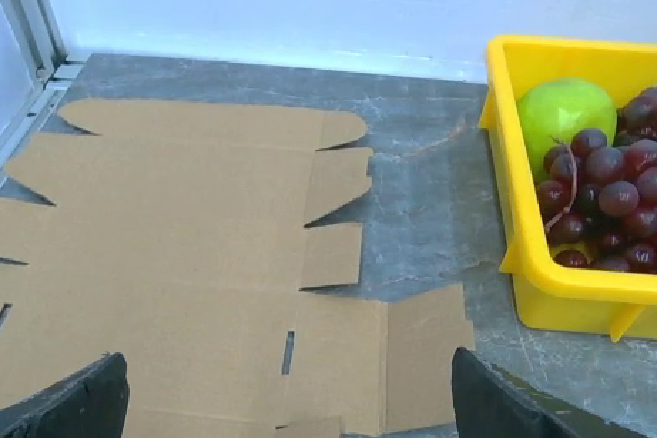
Question: If this photo were mirrored side-to-side, on which side of centre would the cardboard at x=171, y=253 be: left or right?
Answer: Right

Question: With columns numbered from the right edge, is the column shift that would bring the cardboard at x=171, y=253 to the centre negative or positive?
Answer: Negative

